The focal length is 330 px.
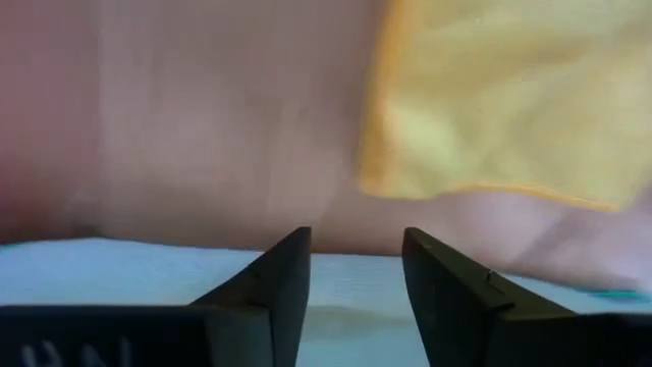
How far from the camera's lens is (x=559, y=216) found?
7.61 inches

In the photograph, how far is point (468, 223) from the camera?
18.3cm

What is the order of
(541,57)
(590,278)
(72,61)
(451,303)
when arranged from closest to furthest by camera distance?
(451,303)
(72,61)
(541,57)
(590,278)

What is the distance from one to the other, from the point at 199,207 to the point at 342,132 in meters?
0.071

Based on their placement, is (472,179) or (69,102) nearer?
(69,102)

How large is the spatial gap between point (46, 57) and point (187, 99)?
1.60 inches

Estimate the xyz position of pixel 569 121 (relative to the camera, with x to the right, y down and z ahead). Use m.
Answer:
(0.109, -0.030, 0.148)

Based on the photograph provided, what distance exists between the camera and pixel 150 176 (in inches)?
5.16

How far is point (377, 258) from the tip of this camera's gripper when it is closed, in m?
0.082

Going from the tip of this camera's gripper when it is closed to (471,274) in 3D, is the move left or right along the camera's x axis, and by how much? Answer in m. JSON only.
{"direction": "right", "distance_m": 0.021}

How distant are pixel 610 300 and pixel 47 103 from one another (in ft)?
1.212

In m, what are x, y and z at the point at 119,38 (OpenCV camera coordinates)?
(-0.063, -0.045, 0.099)

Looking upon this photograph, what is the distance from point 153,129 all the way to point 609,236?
0.273 m

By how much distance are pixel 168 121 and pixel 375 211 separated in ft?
0.327

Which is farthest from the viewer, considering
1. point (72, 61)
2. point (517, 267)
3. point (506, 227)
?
point (517, 267)

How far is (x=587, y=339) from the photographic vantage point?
3.9 centimetres

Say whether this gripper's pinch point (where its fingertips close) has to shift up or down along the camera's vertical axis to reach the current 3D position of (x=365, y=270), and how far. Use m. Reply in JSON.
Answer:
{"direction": "down", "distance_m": 0.027}

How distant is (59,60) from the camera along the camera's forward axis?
100 millimetres

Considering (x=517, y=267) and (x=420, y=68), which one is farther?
(x=517, y=267)

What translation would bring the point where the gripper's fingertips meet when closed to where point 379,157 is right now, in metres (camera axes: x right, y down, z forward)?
(0.012, -0.032, 0.034)

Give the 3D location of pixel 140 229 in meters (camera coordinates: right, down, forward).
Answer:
(-0.085, 0.019, 0.147)

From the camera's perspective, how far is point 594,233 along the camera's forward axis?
8.33 inches

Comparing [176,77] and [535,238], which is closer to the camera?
[176,77]

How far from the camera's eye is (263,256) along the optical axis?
0.267 ft

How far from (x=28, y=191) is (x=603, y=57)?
23.2cm

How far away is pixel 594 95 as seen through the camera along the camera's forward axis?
14.1 centimetres

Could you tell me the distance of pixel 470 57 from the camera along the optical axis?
12.1 cm
